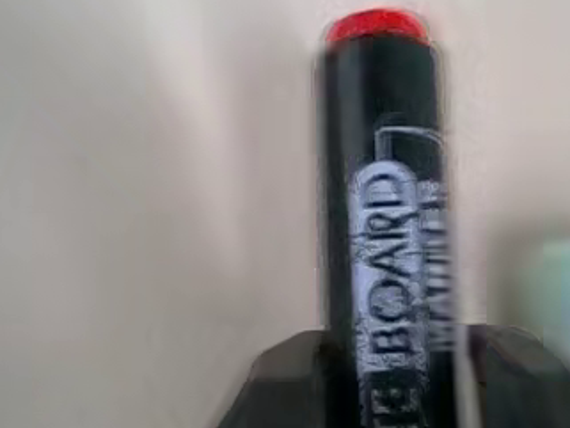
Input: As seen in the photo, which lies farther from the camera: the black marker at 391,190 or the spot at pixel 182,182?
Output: the spot at pixel 182,182
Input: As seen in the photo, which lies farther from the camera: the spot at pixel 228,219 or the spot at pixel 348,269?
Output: the spot at pixel 228,219
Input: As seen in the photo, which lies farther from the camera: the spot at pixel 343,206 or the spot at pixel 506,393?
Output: the spot at pixel 343,206
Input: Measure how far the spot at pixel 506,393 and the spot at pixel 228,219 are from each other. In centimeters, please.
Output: 5.6 cm
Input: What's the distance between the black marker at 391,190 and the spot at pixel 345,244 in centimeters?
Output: 0.9 cm
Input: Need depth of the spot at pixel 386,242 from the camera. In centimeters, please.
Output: 9.0 cm
